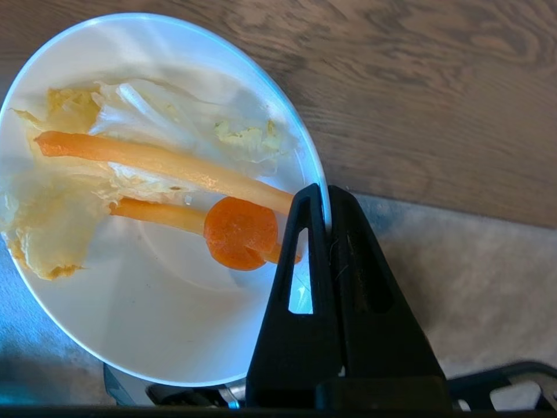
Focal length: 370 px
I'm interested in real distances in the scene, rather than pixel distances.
The spot at (486,258) from the spot at (498,20), distance? A rough figure will do. Use a full sentence.
=> The spot at (486,258) and the spot at (498,20) sit about 477 mm from each other.
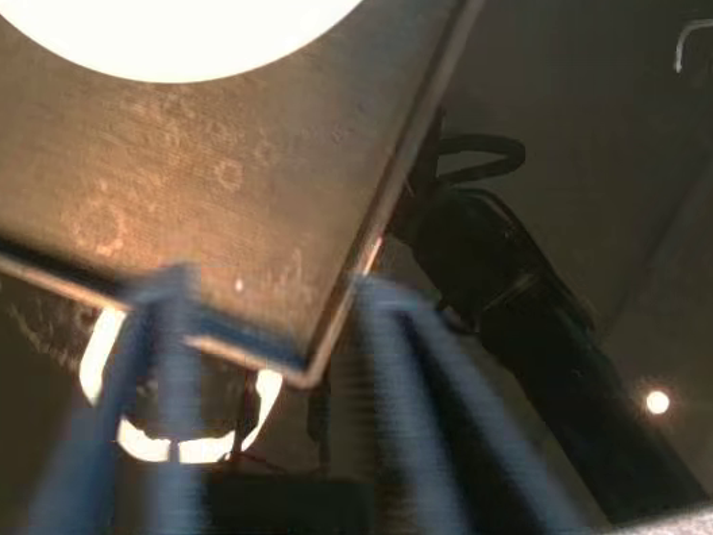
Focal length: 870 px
The spot at (14,133) from the spot at (577,424), distance? A rough figure will do. Use a full sentence.
=> The spot at (14,133) and the spot at (577,424) sit about 188 mm from each other.
